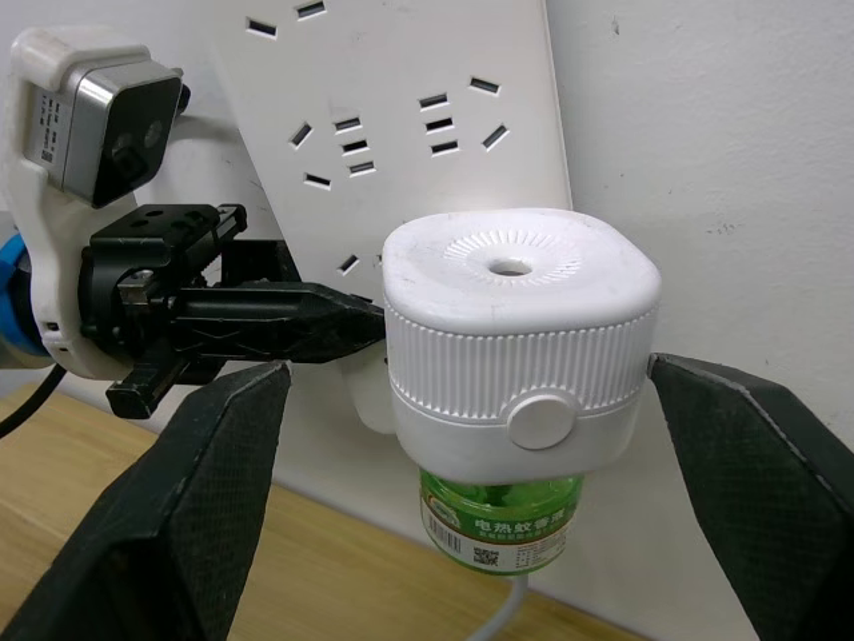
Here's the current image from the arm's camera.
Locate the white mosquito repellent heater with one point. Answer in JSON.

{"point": [514, 349]}

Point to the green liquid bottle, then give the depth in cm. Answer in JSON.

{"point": [499, 514], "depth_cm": 12}

